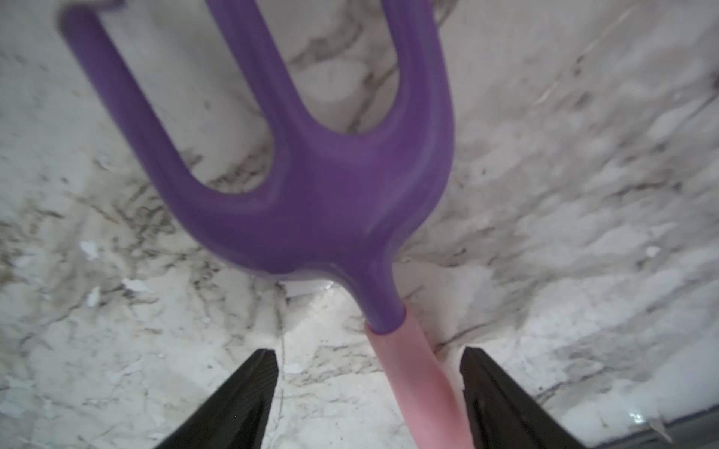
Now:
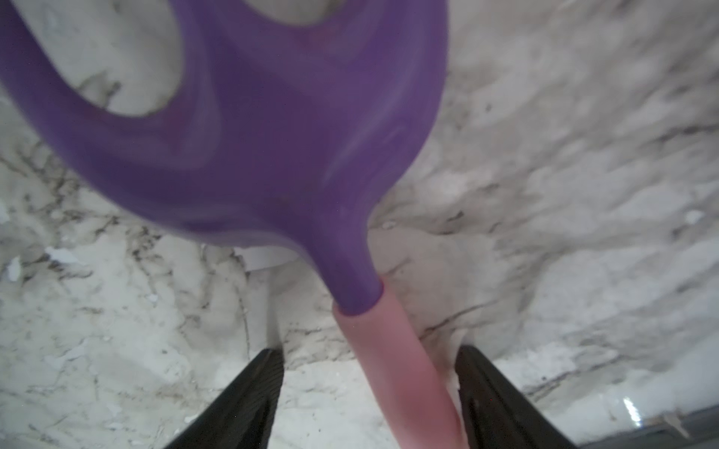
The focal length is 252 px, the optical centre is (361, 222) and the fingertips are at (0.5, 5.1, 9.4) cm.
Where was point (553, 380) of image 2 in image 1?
[548, 390]
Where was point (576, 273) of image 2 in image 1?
[561, 297]
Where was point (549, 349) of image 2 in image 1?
[543, 362]
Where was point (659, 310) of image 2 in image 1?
[634, 327]
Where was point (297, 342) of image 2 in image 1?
[326, 358]
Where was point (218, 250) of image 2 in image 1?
[265, 280]
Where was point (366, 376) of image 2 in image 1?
[391, 385]
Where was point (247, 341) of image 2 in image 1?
[283, 357]
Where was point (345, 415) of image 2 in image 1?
[365, 423]
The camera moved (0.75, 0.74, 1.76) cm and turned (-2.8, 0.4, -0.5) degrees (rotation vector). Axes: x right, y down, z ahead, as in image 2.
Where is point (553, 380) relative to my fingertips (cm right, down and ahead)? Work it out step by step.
In image 1: (548, 390)
Lens distortion: small, but non-square pixels can throw off triangulation
Depth by eye ≈ 9.7 cm
Right of the camera ≈ 7.4 cm
Down from the camera ≈ 5.7 cm
From the fingertips = (right, down, depth) - fingertips = (7.4, 5.7, 9.7) - (0.5, 5.1, 9.4) = (6.9, 0.6, 0.3) cm
Between the fingers? no
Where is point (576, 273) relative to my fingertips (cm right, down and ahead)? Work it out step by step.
In image 1: (561, 297)
Lens distortion: small
Corrected for the turn = (561, 297) rotated by (2.8, -0.4, 0.5) degrees = (555, 285)
Parallax in x = 555 - 576 = -21 px
Pixels from centre = 555 - 361 = 194 px
Depth = (focal length · move right - pixels from centre · move ahead) / parallax = (252 · 0.75 - 194 · 1.76) / (-21) = (189 - 341.44) / (-21) = -152.44 / (-21) = 7.3 cm
Right of the camera = (x - centre x) · depth / focal length = (576 - 361) · 7.3 / 252 = 6.2 cm
Down from the camera = (y - centre y) · depth / focal length = (273 - 222) · 7.3 / 252 = 1.5 cm
From the fingertips = (right, down, depth) - fingertips = (6.2, 1.5, 7.3) - (0.5, 5.1, 9.4) = (5.7, -3.6, -2.1) cm
Between the fingers? no
